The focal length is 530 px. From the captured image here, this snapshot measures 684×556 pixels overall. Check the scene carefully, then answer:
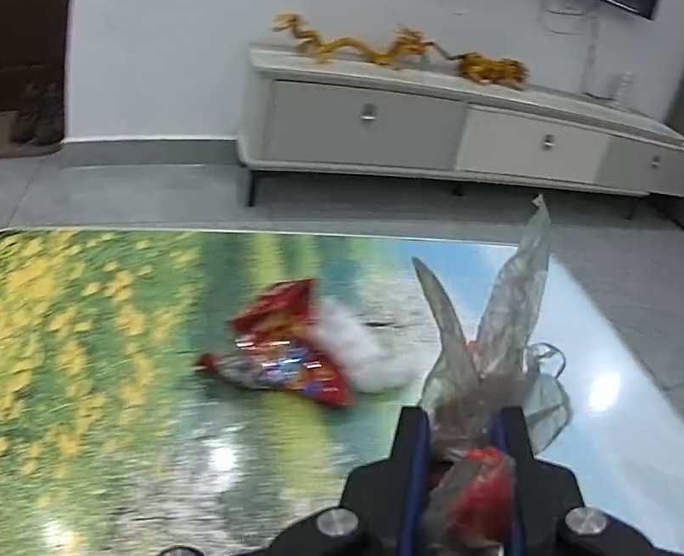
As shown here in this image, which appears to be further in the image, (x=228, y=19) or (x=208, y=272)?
(x=228, y=19)

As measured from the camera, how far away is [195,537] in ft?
0.770

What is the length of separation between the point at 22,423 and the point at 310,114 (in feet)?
4.038

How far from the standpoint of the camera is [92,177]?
152.9 cm

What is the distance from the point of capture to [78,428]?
0.275m

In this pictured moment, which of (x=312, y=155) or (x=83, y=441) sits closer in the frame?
(x=83, y=441)

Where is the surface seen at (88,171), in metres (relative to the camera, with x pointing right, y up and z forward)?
(-0.849, 0.339, 1.560)

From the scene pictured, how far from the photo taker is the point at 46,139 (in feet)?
5.349

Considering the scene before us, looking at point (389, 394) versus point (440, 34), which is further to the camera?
point (440, 34)

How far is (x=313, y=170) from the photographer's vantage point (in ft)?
4.849

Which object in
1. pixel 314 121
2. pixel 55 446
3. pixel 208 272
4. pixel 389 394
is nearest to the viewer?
pixel 55 446

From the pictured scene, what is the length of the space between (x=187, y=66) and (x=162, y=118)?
0.612 ft

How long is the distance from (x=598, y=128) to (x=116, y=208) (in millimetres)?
1573

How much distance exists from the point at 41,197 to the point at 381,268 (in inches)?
53.69

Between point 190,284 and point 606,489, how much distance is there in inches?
13.09

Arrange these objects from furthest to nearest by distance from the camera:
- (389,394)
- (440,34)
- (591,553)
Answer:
(440,34) > (389,394) > (591,553)

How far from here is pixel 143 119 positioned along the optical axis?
5.138 ft

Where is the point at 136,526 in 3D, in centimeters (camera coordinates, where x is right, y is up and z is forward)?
(-11.2, -12.3, 23.3)

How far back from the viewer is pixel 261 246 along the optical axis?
0.458 m

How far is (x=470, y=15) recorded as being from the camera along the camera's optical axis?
5.149ft

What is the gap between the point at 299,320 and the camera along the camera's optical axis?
31.5 centimetres

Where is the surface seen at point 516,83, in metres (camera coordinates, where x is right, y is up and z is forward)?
(0.559, 0.660, 1.604)

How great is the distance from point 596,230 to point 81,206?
172.9cm
